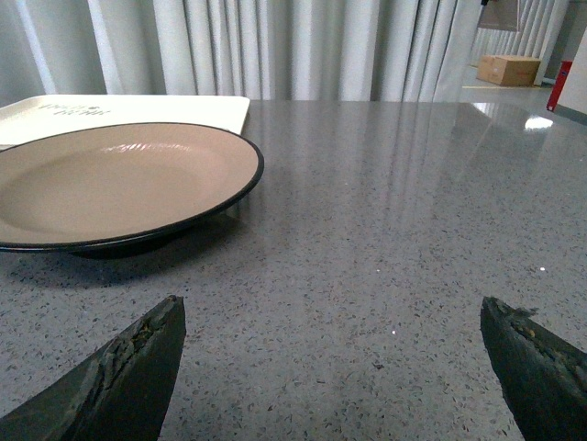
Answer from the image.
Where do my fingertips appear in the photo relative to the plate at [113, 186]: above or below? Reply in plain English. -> The fingertips appear below the plate at [113, 186] in the photo.
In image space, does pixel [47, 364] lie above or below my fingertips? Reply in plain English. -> Pixel [47, 364] appears below the fingertips in the picture.
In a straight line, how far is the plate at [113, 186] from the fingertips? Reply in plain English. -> 26.7 cm.
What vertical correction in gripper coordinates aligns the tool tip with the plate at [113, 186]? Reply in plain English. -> The gripper should go 5.6 cm down.
